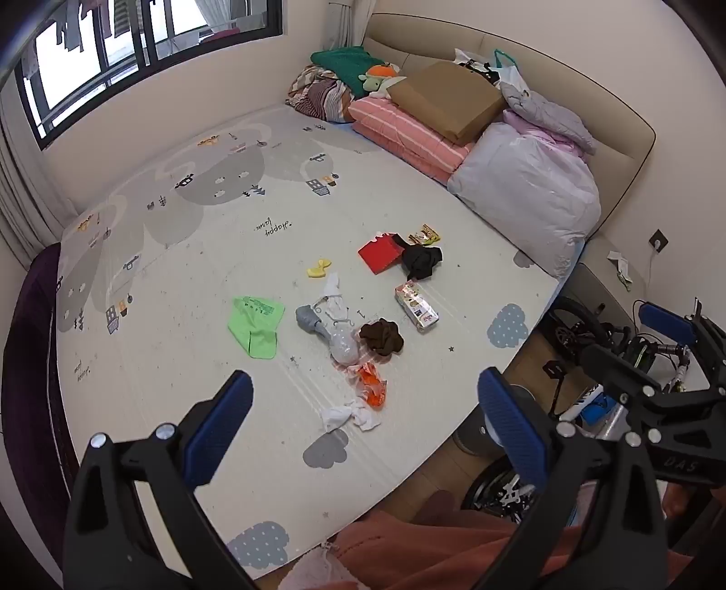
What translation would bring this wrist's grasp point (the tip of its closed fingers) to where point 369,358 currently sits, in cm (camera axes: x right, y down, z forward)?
(1.1, 10.9, 48.5)

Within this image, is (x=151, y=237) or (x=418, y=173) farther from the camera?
(x=418, y=173)

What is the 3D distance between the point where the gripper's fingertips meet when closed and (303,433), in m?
0.475

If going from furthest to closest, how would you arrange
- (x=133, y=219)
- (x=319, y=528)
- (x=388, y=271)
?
(x=133, y=219), (x=388, y=271), (x=319, y=528)

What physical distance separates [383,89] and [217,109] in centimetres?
93.9

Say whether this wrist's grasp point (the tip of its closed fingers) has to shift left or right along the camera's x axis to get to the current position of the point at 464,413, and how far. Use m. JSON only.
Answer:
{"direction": "right", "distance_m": 0.223}

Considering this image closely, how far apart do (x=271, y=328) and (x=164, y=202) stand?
773mm

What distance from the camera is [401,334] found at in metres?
0.652

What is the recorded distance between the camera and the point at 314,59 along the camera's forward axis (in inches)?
45.58

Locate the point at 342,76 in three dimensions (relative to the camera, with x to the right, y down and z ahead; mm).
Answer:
(-110, -1097, 1086)

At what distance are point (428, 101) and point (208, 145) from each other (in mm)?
1057

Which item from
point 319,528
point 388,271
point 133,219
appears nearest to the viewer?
point 319,528

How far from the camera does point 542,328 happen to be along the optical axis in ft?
3.884

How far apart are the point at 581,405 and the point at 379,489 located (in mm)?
771

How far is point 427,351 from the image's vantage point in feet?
2.072

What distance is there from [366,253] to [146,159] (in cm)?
140.8

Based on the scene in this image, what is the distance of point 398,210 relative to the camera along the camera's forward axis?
87.3cm

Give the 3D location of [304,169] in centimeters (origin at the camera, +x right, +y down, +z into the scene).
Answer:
(-22.7, -47.1, 95.7)

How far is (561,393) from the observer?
105.1 cm

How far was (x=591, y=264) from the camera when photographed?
0.874 metres

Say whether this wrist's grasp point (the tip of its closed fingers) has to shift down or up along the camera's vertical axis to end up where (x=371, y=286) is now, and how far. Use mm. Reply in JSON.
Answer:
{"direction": "up", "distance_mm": 55}

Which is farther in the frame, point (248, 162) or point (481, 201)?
point (248, 162)

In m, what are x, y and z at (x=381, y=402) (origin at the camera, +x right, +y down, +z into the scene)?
(0.034, 0.215, 0.528)

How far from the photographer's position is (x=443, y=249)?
2.629 feet

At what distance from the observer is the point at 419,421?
544mm

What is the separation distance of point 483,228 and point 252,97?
1.462m

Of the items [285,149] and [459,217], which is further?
[285,149]
